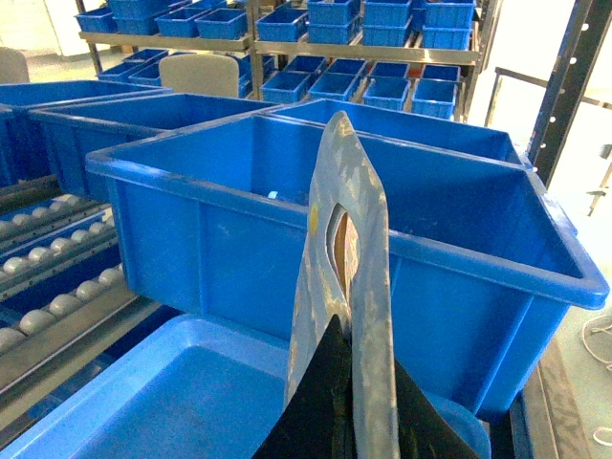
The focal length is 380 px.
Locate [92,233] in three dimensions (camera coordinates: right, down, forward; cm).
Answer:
(-40.5, -0.4, 69.7)

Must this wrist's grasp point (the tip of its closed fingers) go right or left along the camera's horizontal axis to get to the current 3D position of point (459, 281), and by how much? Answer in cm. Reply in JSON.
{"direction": "right", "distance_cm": 10.6}

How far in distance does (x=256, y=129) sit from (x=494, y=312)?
522mm

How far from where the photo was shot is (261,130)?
2.265 ft

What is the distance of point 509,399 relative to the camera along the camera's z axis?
33.6 centimetres

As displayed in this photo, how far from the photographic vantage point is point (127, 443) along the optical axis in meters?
0.31

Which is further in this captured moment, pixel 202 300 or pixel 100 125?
pixel 100 125

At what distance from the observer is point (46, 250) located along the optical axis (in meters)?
0.64

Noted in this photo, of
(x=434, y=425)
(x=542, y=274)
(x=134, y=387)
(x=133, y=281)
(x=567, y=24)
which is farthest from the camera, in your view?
(x=567, y=24)

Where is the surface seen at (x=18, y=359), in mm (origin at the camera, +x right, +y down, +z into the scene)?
(-310, 130, 400)

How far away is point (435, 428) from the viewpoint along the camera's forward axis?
0.06 metres

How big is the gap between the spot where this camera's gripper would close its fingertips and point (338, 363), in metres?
0.03

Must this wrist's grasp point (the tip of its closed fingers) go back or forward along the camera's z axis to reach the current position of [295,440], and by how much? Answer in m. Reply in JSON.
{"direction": "back", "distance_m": 0.041}

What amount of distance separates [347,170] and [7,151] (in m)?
0.86

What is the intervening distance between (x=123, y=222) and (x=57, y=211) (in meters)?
0.47

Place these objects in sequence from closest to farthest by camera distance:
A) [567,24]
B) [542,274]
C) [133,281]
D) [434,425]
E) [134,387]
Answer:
[434,425]
[542,274]
[134,387]
[133,281]
[567,24]

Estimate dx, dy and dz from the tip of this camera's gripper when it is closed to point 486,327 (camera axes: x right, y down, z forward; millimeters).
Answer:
(131, 51, 207)

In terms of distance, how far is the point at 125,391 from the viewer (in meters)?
0.35

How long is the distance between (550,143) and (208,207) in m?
0.64

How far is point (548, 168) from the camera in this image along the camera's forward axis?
709 millimetres

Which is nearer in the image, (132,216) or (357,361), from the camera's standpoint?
(357,361)

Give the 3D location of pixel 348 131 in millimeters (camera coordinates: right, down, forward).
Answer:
(11, -34, 123)

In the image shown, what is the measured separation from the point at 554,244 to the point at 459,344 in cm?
13.9

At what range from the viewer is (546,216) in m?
0.41

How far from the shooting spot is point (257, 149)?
27.42 inches

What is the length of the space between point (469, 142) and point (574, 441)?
2.041 feet

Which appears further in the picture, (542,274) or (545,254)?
(545,254)
